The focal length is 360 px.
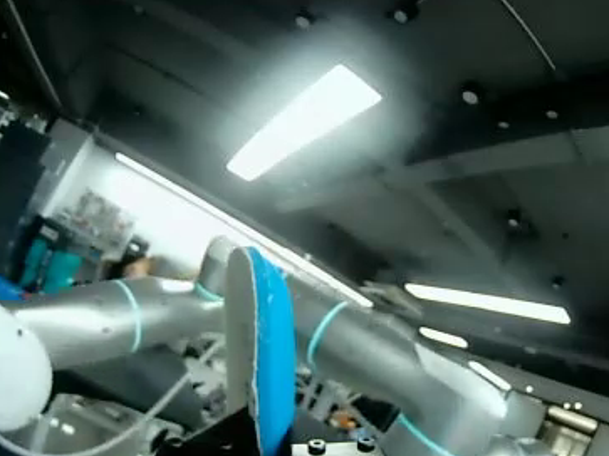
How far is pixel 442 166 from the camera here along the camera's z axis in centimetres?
262.2

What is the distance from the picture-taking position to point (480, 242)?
337.7 centimetres

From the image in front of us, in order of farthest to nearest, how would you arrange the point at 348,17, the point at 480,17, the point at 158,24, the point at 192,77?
the point at 192,77, the point at 158,24, the point at 348,17, the point at 480,17

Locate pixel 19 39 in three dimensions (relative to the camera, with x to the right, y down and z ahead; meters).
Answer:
(-3.199, -2.447, 2.726)

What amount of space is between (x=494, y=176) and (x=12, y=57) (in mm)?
5794

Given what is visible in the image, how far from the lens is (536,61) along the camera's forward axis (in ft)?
5.44

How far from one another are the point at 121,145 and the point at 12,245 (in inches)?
136.96

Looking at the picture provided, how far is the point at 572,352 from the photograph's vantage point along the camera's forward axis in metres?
4.03

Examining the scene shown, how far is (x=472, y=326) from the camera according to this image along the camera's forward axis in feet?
15.96

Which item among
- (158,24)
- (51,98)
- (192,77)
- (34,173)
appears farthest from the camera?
(51,98)

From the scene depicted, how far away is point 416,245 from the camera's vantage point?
4109 mm

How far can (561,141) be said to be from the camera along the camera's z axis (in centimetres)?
167.4

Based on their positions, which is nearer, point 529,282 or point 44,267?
point 44,267

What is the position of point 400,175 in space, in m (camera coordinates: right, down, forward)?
(0.829, -0.472, 2.996)

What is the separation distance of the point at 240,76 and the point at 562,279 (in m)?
3.92

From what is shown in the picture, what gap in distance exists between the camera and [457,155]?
2413 mm

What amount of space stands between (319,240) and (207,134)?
2.10m

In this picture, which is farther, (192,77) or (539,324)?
(539,324)

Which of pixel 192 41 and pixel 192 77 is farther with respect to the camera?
pixel 192 77

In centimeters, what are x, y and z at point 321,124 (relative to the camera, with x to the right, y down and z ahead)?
(11.6, -66.9, 223.4)

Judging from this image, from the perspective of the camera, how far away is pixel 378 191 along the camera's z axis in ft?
11.38

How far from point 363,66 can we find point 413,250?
8.067 feet

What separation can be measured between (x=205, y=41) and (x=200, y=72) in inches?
18.03
